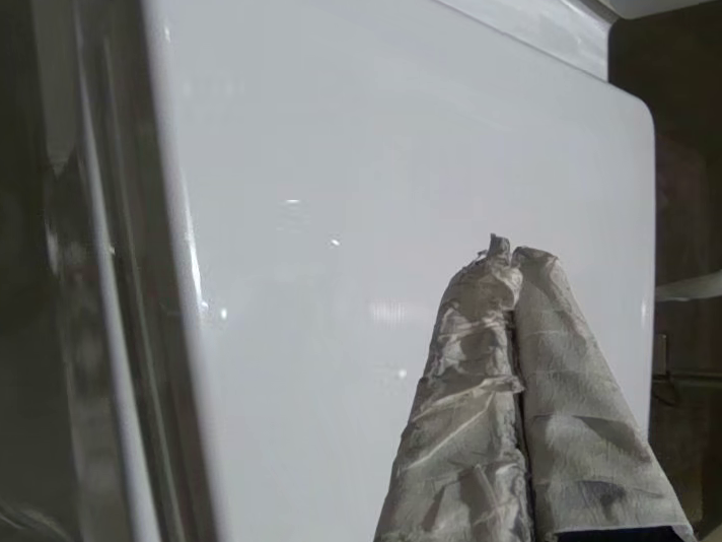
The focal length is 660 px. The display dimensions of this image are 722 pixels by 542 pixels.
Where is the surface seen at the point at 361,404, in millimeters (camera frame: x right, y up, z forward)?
(1, -61, 300)

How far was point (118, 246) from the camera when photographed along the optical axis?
0.26 metres

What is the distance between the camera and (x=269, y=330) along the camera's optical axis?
27.1 cm

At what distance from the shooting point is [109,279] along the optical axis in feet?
0.85

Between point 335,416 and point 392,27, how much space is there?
18.7cm

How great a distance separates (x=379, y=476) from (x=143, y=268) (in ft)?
0.46

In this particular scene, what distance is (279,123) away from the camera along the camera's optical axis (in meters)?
0.28

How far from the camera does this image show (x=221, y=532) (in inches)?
9.72

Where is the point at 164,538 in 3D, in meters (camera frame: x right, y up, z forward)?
(-0.074, -0.102, 0.255)

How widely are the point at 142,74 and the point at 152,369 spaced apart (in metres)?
0.11

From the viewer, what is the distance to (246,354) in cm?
26.4

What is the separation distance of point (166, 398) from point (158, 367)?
1.2 centimetres

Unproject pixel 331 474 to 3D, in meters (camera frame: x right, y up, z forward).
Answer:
(-0.012, -0.088, 0.285)

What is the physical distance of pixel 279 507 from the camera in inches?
10.46

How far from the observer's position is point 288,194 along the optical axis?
0.28 metres

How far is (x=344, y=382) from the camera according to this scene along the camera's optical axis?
0.962 ft

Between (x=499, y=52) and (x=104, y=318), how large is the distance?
0.26 m

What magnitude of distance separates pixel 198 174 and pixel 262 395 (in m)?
0.09
